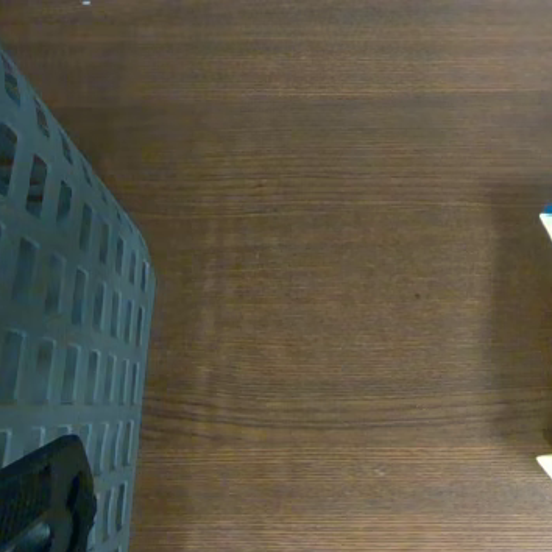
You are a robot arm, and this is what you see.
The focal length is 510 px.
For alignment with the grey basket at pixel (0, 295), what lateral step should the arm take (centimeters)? About 11.8 cm to the left, I think.
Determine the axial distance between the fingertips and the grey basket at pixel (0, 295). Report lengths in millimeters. 84 mm.
